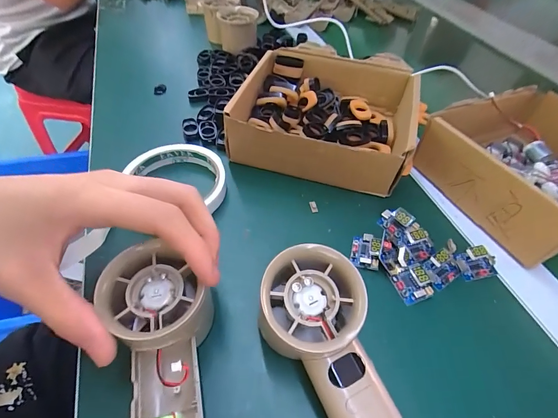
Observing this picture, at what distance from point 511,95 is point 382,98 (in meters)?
0.127

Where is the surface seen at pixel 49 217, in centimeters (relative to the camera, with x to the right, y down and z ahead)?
(-11.0, 0.4, 15.1)

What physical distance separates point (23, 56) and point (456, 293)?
0.940 m

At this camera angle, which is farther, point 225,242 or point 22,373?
point 22,373

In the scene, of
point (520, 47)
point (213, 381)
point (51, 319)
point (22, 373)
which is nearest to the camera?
point (51, 319)

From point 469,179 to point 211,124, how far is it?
25.7 cm

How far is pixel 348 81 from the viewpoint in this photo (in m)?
0.368

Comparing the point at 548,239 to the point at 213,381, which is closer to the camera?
the point at 213,381

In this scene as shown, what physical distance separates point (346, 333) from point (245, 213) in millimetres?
146

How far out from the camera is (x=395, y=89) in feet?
1.179

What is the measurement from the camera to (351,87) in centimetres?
37.3

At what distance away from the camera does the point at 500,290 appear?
239 mm

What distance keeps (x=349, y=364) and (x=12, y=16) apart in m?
0.901

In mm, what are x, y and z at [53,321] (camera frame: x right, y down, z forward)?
(-108, 54, 150)

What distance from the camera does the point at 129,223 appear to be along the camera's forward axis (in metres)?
0.156

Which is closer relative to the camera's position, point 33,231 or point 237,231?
point 33,231

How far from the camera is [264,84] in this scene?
338mm

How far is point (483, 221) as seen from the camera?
269mm

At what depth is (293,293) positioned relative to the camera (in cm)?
18.0

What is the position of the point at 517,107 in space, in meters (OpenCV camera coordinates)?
(0.252, -0.107, 0.331)

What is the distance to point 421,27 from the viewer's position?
61.1 cm

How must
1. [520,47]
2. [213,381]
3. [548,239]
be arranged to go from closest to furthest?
[213,381] → [548,239] → [520,47]

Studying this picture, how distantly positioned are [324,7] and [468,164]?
1.600 ft
